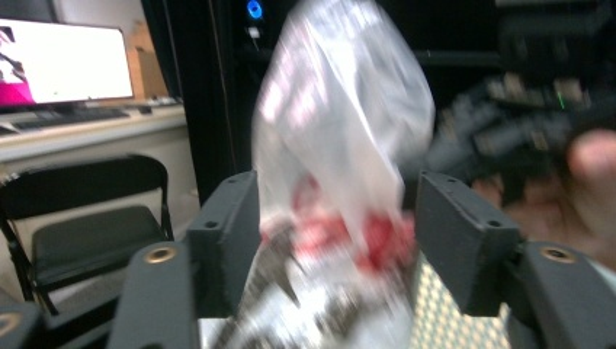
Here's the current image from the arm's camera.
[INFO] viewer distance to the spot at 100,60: 156 cm.
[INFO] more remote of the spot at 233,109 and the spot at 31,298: The spot at 233,109.
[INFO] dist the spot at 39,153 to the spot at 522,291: 156 cm.
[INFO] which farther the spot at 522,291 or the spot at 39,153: The spot at 39,153.
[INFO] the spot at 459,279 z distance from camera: 8 cm.
